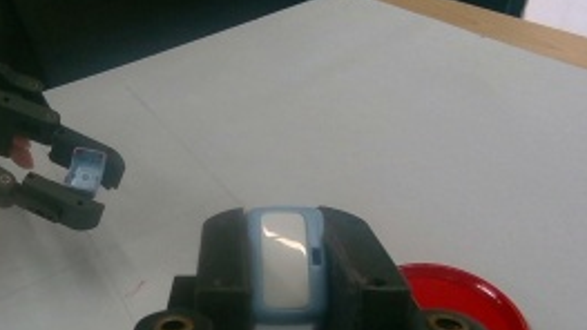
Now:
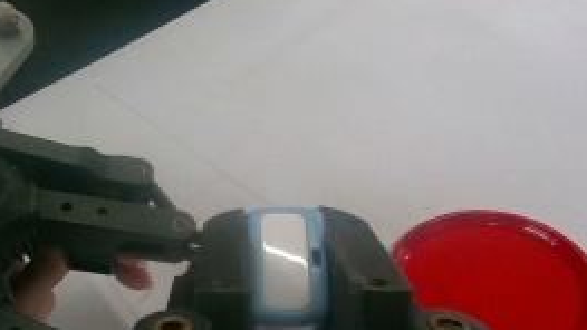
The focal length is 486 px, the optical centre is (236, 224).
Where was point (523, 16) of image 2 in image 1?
[527, 90]
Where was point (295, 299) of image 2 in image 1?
moved
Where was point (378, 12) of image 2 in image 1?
[397, 62]
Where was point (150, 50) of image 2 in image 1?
[181, 61]
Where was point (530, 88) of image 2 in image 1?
[517, 159]
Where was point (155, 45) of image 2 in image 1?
[186, 57]
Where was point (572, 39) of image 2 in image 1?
[566, 120]
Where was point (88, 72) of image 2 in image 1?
[120, 72]
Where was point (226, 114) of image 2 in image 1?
[239, 135]
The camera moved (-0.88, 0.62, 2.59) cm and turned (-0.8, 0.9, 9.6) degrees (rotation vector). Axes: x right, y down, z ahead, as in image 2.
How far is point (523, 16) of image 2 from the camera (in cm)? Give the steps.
Same point in image 1: (527, 90)
Lens distortion: small
With the camera's turn undone = (527, 90) rotated by (0.8, -0.9, -9.6) degrees = (491, 38)
Disparity in x = 491 - 523 = -32 px
Pixels from centre = 491 - 236 = 255 px
Depth = (focal length × move right - pixels from centre × move ahead) / disparity = (486 × (-0.88) - 255 × 2.59) / (-32) = (-427.68 - 660.45) / (-32) = -1088.13 / (-32) = 34.0 cm
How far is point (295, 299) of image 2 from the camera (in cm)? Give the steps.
Same point in image 1: it moved, so can't triangulate
Estimated depth ≈ 8.7 cm
